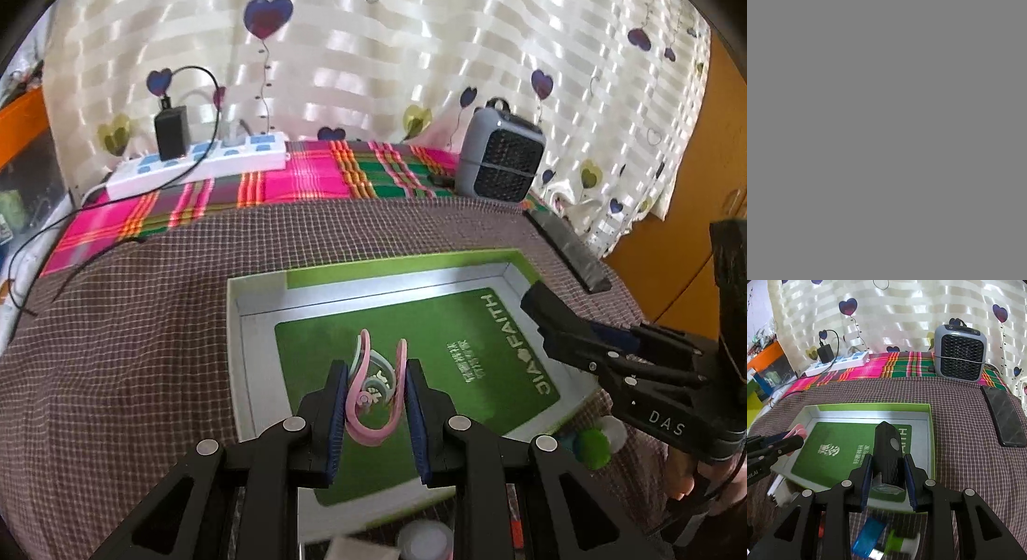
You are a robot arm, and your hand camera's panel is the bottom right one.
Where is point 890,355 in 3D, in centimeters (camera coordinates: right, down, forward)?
(1.2, -21.5, 41.0)

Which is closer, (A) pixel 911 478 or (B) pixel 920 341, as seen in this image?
(A) pixel 911 478

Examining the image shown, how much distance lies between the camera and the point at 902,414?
0.208 m

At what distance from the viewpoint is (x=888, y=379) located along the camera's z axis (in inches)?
11.85

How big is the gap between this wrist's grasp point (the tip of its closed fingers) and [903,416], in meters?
0.097

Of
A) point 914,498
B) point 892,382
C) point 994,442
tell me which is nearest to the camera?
point 914,498

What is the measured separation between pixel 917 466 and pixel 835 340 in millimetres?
520

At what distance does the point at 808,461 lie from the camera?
0.184m

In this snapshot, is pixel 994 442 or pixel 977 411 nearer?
pixel 994 442

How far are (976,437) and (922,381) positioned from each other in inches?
6.59

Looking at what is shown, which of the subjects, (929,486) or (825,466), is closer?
(929,486)

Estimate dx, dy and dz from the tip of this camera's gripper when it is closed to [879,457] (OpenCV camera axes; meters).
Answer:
(-0.007, -0.010, -0.021)

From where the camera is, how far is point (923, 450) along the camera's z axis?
6.83 inches

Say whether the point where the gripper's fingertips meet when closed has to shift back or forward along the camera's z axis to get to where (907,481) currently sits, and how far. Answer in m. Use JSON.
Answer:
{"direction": "back", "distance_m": 0.037}

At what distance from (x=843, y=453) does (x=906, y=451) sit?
9.1 cm

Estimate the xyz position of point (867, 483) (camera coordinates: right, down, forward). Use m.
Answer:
(-0.013, 0.043, 0.082)

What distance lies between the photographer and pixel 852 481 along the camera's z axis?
0.252 ft

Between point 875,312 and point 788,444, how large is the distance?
1.379ft

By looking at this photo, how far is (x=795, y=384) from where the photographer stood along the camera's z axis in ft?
1.412

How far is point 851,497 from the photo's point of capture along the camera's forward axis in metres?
0.064

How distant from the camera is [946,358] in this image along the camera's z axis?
9.24 inches

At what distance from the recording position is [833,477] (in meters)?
0.163

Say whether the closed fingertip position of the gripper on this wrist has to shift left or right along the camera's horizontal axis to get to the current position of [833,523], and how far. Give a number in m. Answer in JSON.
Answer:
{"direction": "left", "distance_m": 0.024}

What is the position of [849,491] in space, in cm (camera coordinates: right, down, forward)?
(-2.2, 4.2, 6.7)

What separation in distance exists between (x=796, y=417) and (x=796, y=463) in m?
0.088

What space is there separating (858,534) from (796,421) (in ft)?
0.719

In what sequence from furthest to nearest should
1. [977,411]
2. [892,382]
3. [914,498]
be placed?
1. [892,382]
2. [977,411]
3. [914,498]
